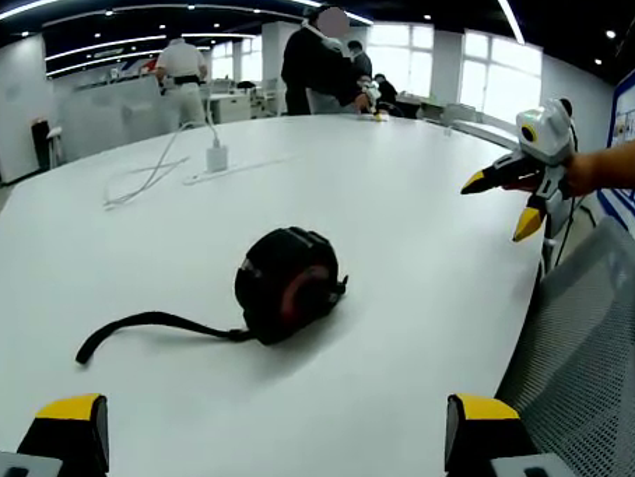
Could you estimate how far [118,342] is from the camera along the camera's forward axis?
0.694 feet

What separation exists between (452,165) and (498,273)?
0.583 m

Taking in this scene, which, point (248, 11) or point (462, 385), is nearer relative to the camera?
point (462, 385)

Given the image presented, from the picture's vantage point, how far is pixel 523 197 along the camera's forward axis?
697 mm

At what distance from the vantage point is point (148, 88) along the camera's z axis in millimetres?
978

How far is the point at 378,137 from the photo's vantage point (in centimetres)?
106.7

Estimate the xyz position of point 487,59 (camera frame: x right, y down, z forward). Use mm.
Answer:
(3093, -3233, 3929)

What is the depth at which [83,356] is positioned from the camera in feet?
0.600

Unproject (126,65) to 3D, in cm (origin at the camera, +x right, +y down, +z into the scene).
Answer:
(-403.2, -398.9, 470.7)

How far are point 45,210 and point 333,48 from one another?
1.592 metres

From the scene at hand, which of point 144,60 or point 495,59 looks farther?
point 144,60

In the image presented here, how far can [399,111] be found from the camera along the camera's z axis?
1.973 m

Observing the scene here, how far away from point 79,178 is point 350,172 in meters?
0.714

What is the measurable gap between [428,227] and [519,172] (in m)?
0.173

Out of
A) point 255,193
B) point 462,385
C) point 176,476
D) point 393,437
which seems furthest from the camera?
point 255,193

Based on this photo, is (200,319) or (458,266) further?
(458,266)

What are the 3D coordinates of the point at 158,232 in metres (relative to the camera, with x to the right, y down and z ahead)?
(-0.223, -0.011, 0.377)

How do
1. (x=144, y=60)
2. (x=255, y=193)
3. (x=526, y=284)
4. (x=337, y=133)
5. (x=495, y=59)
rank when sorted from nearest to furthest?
1. (x=526, y=284)
2. (x=255, y=193)
3. (x=337, y=133)
4. (x=495, y=59)
5. (x=144, y=60)

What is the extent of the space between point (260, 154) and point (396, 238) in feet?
1.535

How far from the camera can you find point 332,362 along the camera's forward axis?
0.740 ft

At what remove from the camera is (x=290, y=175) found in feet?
1.977

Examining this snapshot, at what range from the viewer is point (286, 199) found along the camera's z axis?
49.6 cm

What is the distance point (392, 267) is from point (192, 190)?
1.248 feet
